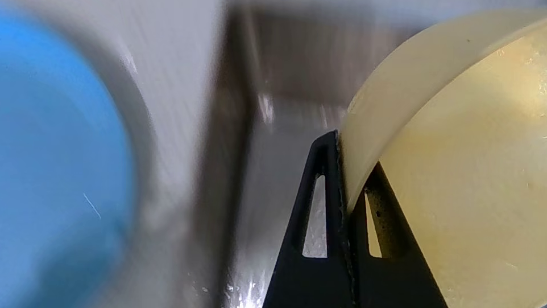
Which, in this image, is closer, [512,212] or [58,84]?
[512,212]

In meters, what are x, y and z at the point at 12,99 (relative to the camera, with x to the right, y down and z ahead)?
(-0.164, -0.034, 0.247)

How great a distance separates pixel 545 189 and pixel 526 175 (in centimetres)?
1.0

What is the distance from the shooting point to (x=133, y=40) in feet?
0.865

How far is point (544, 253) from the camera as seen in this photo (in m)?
0.151

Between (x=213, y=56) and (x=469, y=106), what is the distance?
0.180 meters

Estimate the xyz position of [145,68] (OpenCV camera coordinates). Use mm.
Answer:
(-86, -58, 260)

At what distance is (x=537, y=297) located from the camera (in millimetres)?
146

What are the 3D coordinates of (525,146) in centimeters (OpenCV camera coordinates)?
(10.9, -0.4, 15.2)

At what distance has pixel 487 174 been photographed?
159 mm

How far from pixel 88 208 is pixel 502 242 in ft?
0.743

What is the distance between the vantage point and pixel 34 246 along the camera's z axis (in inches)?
8.81

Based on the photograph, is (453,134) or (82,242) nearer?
(453,134)

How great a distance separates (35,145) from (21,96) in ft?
0.112

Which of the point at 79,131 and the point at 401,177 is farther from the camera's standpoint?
the point at 79,131

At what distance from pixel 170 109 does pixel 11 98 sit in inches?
3.82

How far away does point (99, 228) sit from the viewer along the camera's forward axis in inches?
8.90

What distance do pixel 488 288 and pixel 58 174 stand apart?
9.64 inches

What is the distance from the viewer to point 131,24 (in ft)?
0.873

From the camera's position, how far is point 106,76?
258 millimetres

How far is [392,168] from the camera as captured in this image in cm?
16.0
